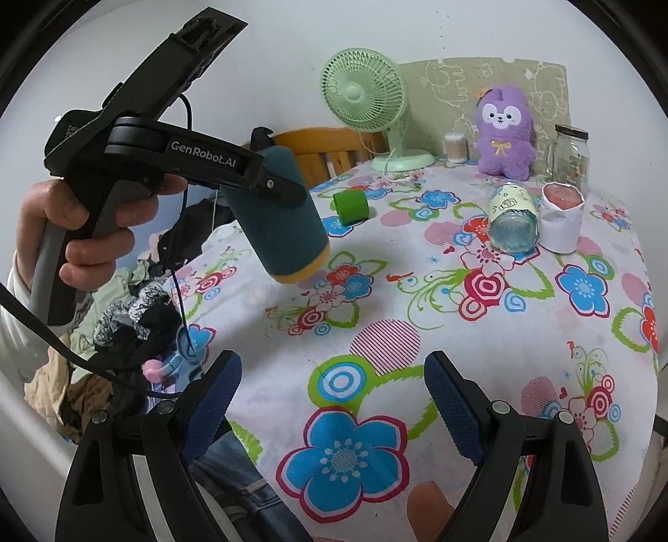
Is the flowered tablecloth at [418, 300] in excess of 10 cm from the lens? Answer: Yep.
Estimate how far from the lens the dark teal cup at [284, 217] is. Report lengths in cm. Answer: 18.2
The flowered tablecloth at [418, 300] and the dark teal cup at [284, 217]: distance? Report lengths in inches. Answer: 5.8
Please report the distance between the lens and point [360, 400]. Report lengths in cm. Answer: 18.0
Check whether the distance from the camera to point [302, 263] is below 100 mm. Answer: Nope.
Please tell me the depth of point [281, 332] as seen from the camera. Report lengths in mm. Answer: 258
